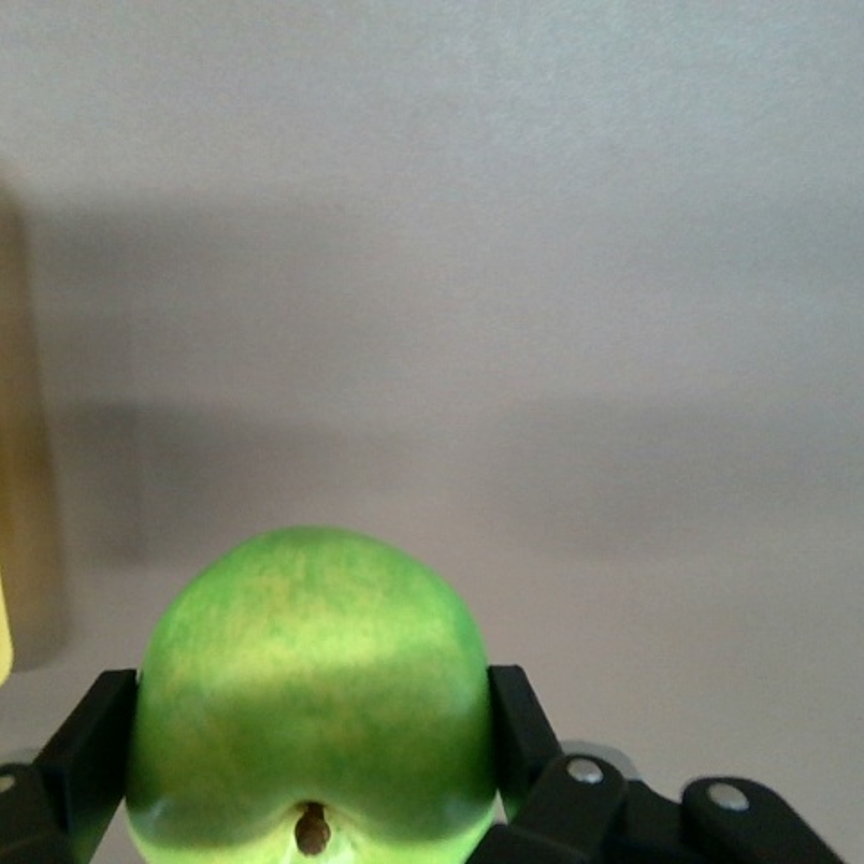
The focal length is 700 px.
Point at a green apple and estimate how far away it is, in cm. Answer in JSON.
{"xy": [312, 719], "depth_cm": 12.4}
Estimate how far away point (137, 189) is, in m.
0.279
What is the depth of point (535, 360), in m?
0.310
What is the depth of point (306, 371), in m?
0.310
